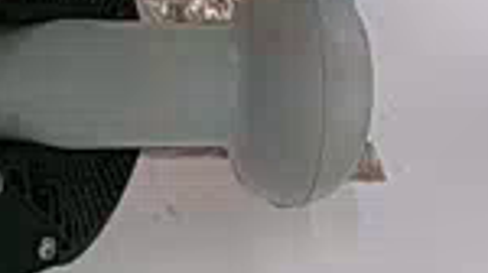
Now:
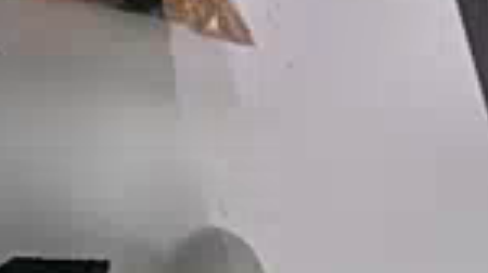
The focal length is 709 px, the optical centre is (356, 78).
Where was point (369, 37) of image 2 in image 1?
[461, 122]
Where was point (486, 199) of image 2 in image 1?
out of view
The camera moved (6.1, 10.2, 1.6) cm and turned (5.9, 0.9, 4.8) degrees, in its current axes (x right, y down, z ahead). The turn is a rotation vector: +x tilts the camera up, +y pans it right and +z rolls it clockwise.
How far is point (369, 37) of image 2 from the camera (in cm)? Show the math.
Match in image 1: (461, 122)
Lens distortion: small
Without the rotation = (461, 122) rotated by (-5.9, -0.9, -4.8) degrees = (457, 187)
Disparity in y = 187 - 37 = 150 px
Pixels from centre = 187 - 78 = 109 px
Depth = (focal length * move down - pixels from centre * move ahead) / disparity = (709 * 10.2 - 109 * 1.6) / 150 = (7231.8 - 174.4) / 150 = 7057.4 / 150 = 47.0 cm
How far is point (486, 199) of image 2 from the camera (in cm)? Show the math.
Match in image 1: out of view, so can't triangulate
Estimated depth: about 50.8 cm
